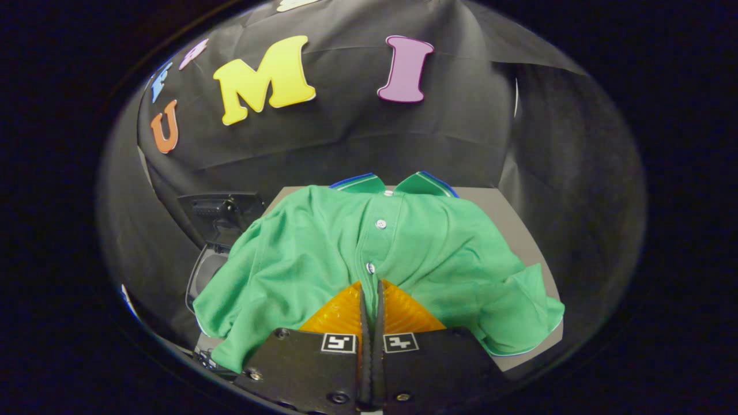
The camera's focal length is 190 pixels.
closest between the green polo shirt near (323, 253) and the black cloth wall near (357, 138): The green polo shirt
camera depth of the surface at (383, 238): 162 mm
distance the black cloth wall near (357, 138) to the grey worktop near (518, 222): 523 mm
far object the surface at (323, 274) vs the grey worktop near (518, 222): The grey worktop near (518, 222)
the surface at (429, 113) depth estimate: 485 mm
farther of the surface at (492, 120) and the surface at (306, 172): The surface at (306, 172)
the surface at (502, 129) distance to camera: 459 mm
